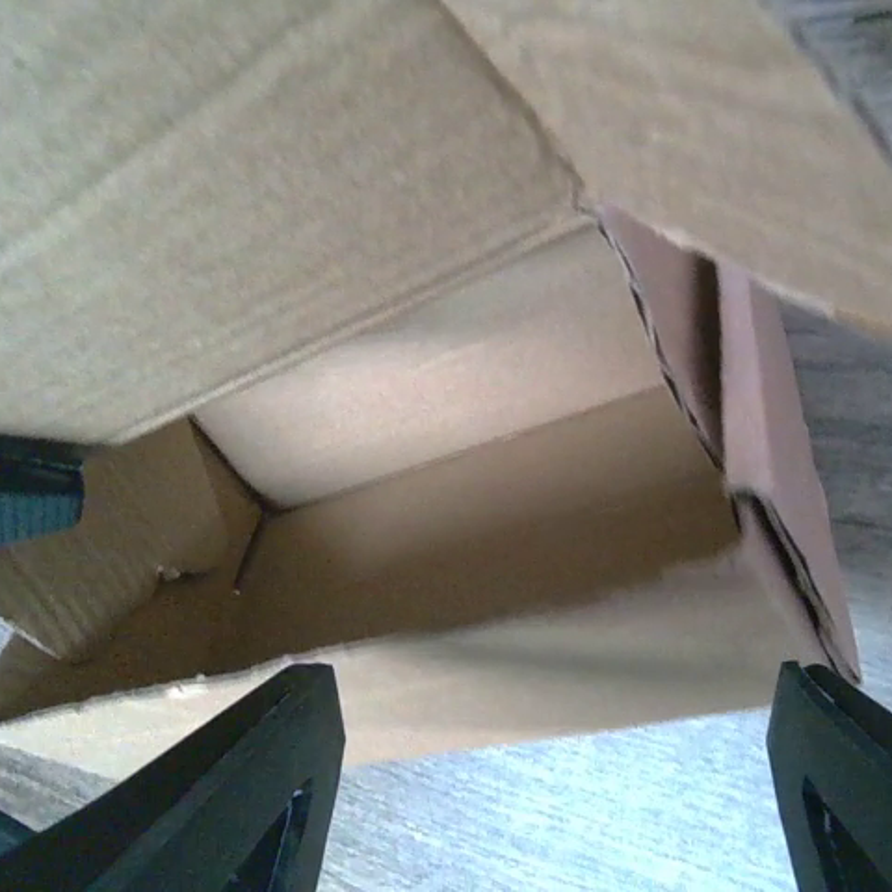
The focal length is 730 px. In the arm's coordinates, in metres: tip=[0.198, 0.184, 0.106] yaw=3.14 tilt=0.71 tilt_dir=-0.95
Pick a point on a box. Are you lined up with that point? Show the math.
Box: at (446, 385)
Going straight down, the gripper lands at: (609, 682)
Error right in the picture ~ -0.065 m
Error up in the picture ~ 0.061 m
Picture right, in the arm's axes = (cos(yaw), sin(yaw)) = (cos(3.14), sin(3.14)) = (-1.000, 0.002)
Picture up, in the arm's axes = (-sin(yaw), cos(yaw)) = (-0.002, -1.000)
Move = error right * picture right + error up * picture up = -0.065 * (-1.000, 0.002) + 0.061 * (-0.002, -1.000) = (0.065, -0.061) m
Target = tip + move = (0.198, 0.184) + (0.065, -0.061) = (0.263, 0.123) m
Length of the move = sqrt(0.065**2 + (-0.061)**2) = 0.089 m
Lined up (within 0.02 m)? 0.089 >= 0.02, so no
